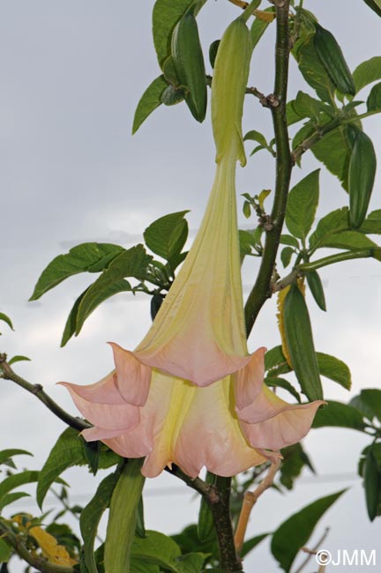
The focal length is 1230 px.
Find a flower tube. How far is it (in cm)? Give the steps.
Position in the image: (200, 336)
Endpoints: (183, 470), (242, 22)
Apparent span = √((242 - 183)² + (470 - 22)²) = 452 px
Actual span ≈ 29.5 cm
Depth = focal length × actual span / apparent span = 1230 × 29.5 / 452 = 80.3 cm
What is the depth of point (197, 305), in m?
0.785
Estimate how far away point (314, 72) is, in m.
1.047
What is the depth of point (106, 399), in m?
0.764
